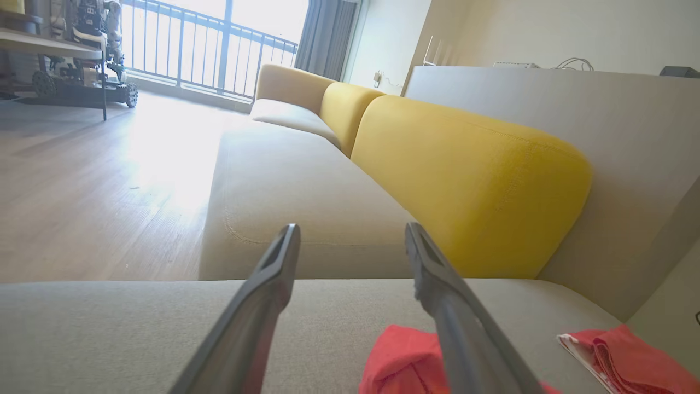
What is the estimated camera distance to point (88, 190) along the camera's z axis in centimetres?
103.4

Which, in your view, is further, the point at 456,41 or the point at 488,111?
the point at 456,41

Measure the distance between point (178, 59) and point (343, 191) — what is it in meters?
3.461

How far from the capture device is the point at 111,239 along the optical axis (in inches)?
33.07

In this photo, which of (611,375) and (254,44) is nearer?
(611,375)

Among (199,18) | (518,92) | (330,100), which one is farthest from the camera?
(199,18)

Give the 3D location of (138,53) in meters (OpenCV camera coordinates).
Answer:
(-2.414, -1.777, 2.929)

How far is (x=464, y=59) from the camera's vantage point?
5.312 feet

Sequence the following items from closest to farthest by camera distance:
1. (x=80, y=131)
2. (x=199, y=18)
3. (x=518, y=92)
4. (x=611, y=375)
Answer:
(x=611, y=375), (x=518, y=92), (x=80, y=131), (x=199, y=18)

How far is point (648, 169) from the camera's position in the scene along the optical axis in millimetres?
589

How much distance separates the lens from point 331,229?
58.9 cm

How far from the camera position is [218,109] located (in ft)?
10.492

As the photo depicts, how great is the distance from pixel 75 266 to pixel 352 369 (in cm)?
89.3

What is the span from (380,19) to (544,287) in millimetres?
2498

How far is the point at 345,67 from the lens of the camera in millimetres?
3210

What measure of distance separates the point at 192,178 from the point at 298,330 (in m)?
1.355

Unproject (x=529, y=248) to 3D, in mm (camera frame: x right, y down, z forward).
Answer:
(480, 106, 707)

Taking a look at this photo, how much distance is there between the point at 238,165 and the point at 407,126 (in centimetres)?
64.8

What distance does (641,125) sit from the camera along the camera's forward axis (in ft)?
1.998

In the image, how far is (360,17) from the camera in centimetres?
284.9

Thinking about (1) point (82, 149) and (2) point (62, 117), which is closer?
(1) point (82, 149)

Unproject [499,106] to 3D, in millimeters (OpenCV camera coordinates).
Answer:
(582, -401, 1027)

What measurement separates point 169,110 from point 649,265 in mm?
3246
